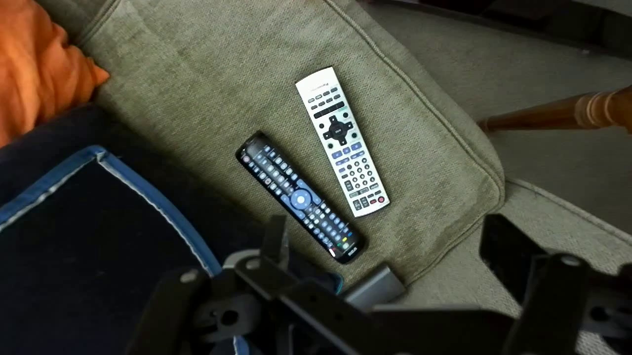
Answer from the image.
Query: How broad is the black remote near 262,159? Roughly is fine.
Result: 4 cm
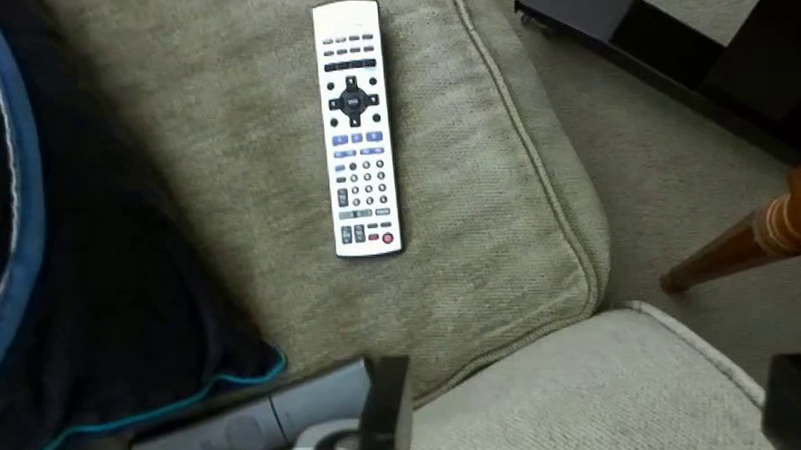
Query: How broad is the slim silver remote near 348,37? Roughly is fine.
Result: 5 cm
